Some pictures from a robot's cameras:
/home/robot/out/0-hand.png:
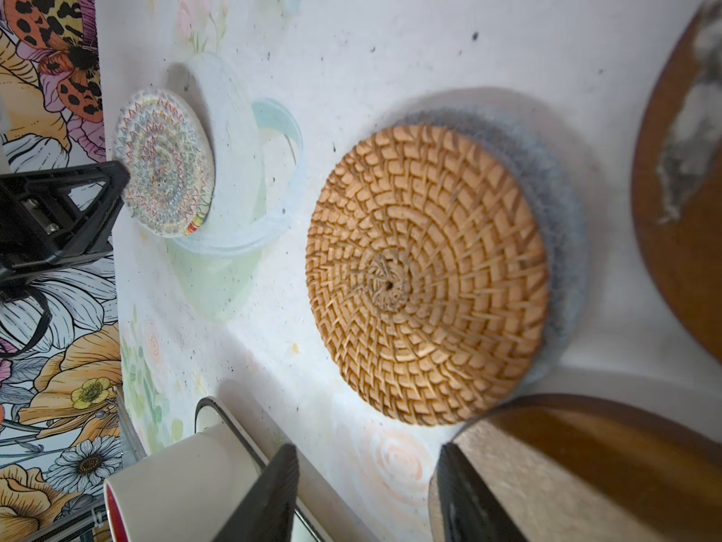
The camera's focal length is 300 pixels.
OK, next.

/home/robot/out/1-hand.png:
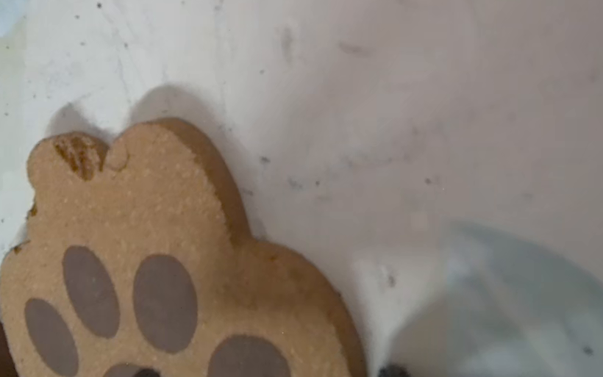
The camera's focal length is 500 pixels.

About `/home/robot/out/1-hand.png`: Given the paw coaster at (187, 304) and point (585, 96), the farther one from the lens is the paw coaster at (187, 304).
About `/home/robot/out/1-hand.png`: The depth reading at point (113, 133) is 4.9 inches.
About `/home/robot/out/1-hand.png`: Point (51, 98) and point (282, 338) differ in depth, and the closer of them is point (282, 338).
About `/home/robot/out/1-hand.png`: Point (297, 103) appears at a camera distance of 3.8 inches.
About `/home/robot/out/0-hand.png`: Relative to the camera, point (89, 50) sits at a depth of 17.5 inches.
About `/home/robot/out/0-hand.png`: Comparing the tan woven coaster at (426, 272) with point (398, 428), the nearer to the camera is the tan woven coaster at (426, 272).
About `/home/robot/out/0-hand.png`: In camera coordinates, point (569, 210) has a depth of 3.5 inches.
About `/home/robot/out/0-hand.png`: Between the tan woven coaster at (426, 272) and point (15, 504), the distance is 35.3 inches.
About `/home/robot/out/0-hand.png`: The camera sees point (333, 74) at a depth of 5.8 inches.
